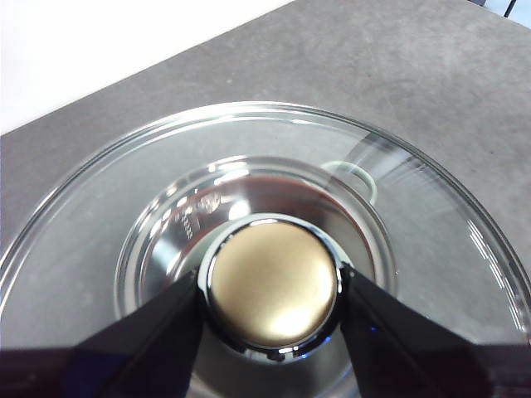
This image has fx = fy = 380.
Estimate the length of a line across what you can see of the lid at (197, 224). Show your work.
True size ≈ 21.2 cm
Edges: (27, 225), (493, 223)
Apparent size = sqrt((493 - 27)^2 + (225 - 223)^2) = 466 px
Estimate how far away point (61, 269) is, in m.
0.44
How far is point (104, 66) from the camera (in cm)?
64.5
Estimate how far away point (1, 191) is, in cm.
54.6
